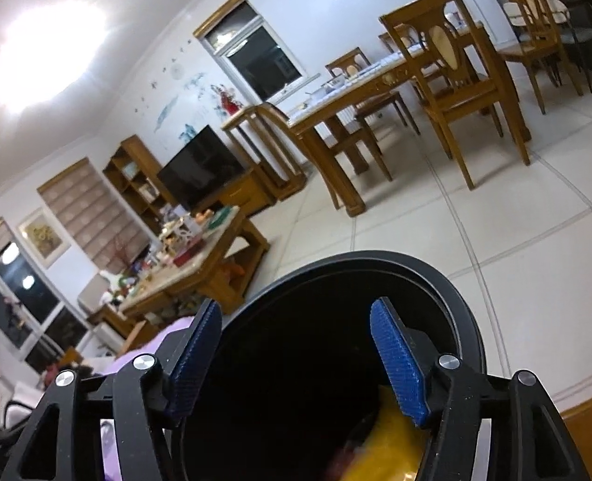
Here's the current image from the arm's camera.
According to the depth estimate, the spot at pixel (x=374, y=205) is 6.7 ft from the camera.
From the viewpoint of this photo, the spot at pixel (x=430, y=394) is 0.2 ft away.
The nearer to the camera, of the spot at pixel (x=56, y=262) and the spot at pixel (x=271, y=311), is the spot at pixel (x=271, y=311).
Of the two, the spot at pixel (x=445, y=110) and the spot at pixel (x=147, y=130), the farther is the spot at pixel (x=147, y=130).
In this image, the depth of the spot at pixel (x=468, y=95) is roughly 4.0 ft.
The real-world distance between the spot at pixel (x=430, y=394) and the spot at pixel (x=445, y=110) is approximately 5.3 ft.
